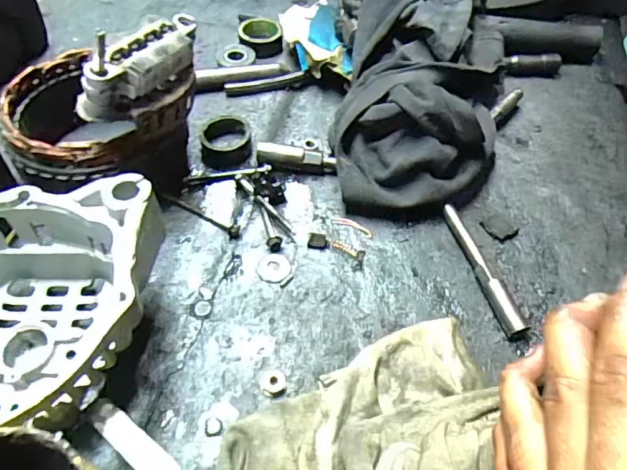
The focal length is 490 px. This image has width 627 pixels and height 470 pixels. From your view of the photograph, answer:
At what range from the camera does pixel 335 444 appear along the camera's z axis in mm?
242

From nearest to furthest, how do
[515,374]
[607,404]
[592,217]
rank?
1. [607,404]
2. [515,374]
3. [592,217]

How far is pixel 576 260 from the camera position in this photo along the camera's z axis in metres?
0.338

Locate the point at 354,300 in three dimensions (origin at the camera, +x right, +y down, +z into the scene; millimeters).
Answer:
(26, 41, 310)

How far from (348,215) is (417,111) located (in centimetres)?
8.5

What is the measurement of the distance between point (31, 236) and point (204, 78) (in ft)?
0.670

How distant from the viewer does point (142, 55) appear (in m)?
0.272

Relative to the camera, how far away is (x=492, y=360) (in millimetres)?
293

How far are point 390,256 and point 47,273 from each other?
214 millimetres

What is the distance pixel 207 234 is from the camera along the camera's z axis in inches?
13.04

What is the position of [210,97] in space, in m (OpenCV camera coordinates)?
(-0.087, -0.117, 0.416)

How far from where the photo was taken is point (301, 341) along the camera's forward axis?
0.290 meters

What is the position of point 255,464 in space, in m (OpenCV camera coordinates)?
(-0.027, 0.106, 0.225)

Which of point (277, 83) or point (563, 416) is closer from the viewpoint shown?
point (563, 416)

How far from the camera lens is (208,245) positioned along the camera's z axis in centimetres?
32.7

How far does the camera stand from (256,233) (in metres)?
0.335

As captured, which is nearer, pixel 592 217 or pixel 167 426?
pixel 167 426

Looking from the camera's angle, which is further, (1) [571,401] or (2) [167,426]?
(2) [167,426]

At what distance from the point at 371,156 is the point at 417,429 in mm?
185

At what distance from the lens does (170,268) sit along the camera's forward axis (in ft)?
1.028

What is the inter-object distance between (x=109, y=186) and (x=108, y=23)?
31.5 cm

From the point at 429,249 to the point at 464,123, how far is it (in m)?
0.088

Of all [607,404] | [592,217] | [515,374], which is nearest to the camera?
[607,404]
